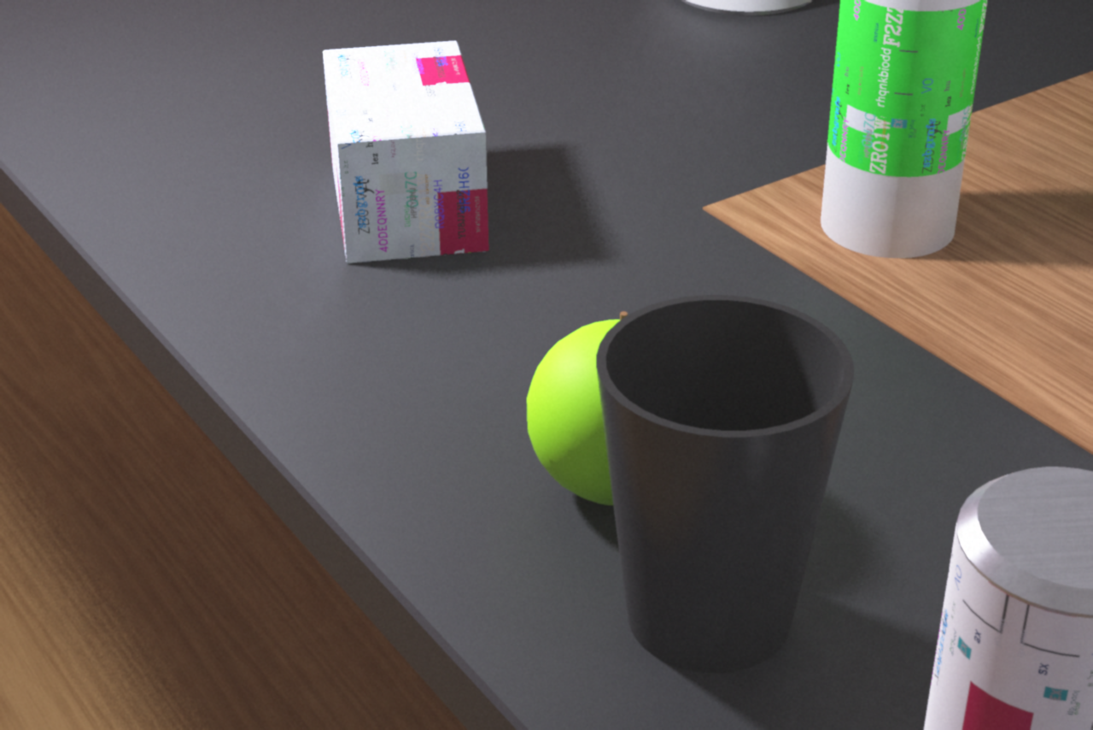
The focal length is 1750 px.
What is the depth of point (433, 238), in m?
0.772
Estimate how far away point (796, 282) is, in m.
0.757
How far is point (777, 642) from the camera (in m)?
0.561
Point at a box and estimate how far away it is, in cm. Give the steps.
Pixel: (406, 152)
Edges: (332, 157), (485, 144)
Size in pixels = sqrt((485 - 332)^2 + (157 - 144)^2) = 154 px
Physical size ≈ 6.5 cm
Distance = focal length * physical size / size in pixels = 1750 * 6.5 / 154 = 73.9 cm
